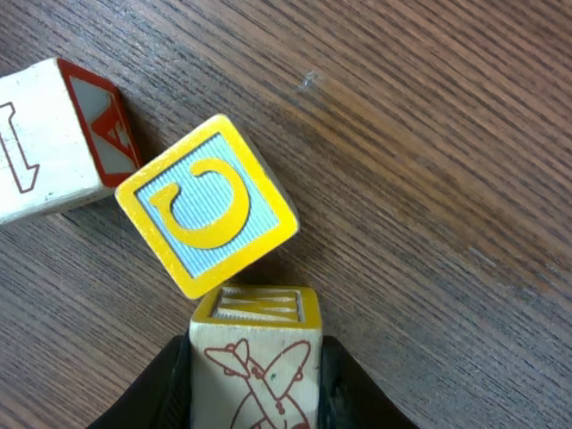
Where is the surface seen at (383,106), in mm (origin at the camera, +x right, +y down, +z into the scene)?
(26, -29, 106)

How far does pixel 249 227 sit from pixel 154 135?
47mm

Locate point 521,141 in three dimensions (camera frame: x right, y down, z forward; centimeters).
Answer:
(6.2, -1.9, 10.7)

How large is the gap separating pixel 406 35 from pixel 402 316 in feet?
0.252

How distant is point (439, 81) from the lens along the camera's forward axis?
4.12 inches

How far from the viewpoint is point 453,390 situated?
11.6 centimetres

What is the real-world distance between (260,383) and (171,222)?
40 millimetres

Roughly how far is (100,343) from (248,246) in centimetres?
6.9

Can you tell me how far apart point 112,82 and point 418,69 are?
0.082m

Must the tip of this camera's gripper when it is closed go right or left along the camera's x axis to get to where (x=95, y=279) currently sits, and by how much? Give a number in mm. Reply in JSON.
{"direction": "left", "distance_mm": 50}

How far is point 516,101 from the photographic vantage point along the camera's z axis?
0.106 metres

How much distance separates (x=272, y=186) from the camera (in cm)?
7.8

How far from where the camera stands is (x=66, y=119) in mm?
77

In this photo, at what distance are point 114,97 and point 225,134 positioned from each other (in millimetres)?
44

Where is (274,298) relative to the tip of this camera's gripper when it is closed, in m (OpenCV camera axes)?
(0.005, -0.013, 0.007)

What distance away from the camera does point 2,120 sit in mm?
76

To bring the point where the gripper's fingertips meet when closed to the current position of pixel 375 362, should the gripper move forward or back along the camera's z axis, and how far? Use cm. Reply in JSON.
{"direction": "forward", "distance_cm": 2.1}

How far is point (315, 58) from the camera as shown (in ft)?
0.340

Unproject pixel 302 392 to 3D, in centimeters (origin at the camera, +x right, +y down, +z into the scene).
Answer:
(0.3, 3.9, 8.5)

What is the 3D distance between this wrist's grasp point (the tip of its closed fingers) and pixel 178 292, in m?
0.032

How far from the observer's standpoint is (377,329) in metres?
0.114

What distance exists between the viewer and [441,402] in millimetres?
117
